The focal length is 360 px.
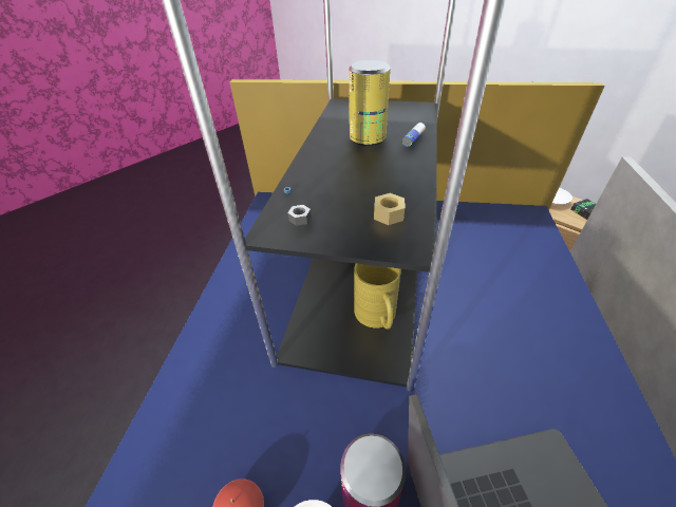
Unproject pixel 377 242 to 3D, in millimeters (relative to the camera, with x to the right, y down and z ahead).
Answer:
(48, -14, 433)

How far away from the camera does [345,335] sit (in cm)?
65.4

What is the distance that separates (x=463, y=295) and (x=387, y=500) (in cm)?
44.0

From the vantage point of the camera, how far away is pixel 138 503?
47.7 centimetres

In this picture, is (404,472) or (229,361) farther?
(229,361)

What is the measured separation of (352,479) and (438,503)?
10.5cm

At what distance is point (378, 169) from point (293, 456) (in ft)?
1.471

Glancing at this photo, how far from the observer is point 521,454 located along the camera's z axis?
49.5 cm

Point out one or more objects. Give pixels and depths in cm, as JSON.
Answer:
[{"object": "mug", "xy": [375, 296], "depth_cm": 60.4}, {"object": "nut", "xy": [299, 214], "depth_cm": 45.7}, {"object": "can", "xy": [369, 101], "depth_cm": 57.1}]

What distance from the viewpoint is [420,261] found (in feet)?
1.333

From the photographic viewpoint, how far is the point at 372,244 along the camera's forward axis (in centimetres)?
43.1

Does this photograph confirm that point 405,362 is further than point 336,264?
No

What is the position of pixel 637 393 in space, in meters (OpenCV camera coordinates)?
(0.476, 0.223, 0.566)

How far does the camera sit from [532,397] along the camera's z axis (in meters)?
0.566

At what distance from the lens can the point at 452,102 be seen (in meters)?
0.803

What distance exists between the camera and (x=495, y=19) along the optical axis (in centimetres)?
23.4

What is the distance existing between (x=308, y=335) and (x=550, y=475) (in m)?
0.411

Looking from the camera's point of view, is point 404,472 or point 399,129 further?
point 399,129
